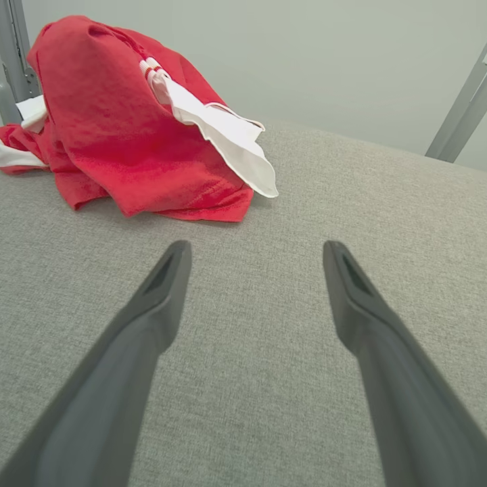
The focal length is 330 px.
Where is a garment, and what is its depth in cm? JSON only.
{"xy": [119, 151], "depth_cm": 24.0}
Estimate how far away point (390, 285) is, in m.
0.256
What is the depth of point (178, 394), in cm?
18.3
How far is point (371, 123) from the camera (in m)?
0.744
